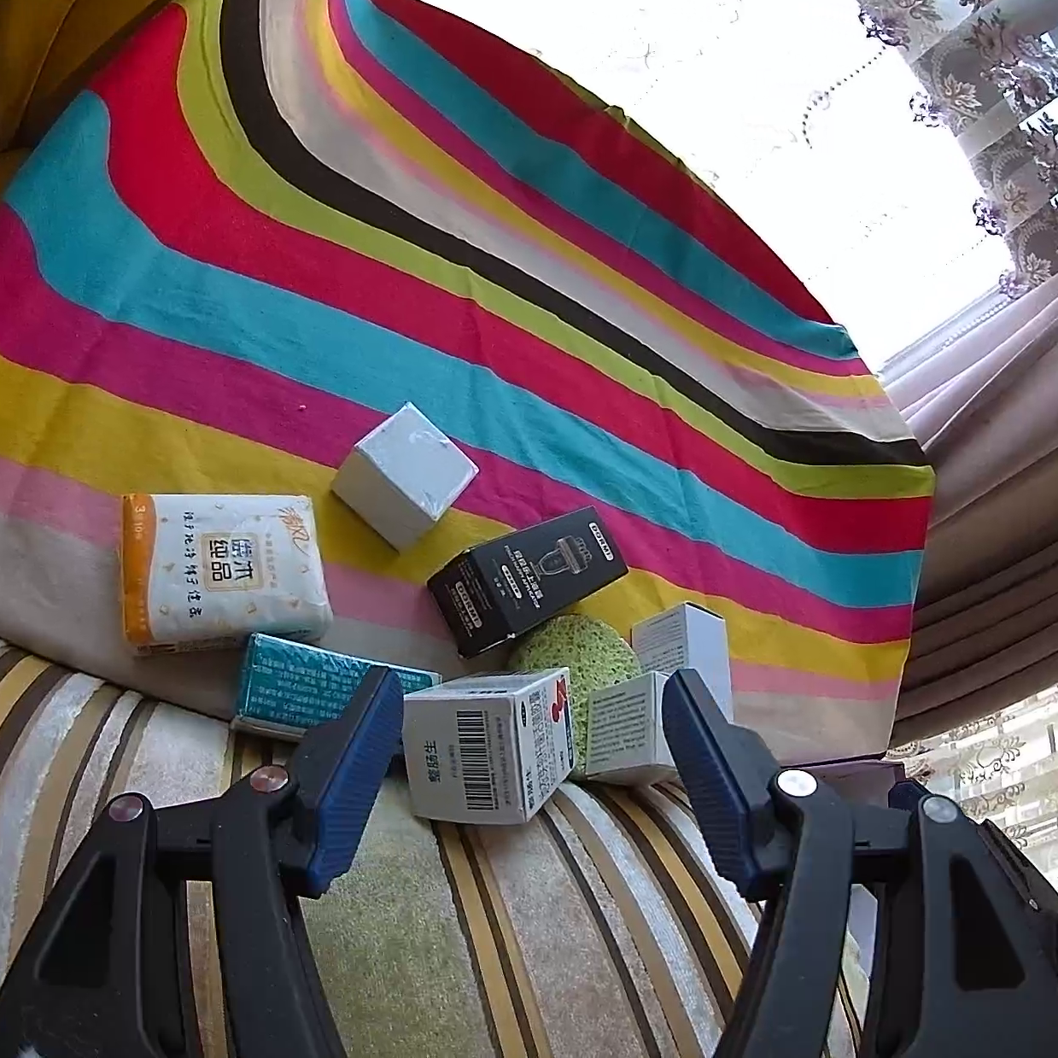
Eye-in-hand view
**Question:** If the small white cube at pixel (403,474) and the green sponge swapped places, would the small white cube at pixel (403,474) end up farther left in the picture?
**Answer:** No

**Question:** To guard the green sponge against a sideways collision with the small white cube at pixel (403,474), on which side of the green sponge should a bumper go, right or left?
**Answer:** Left

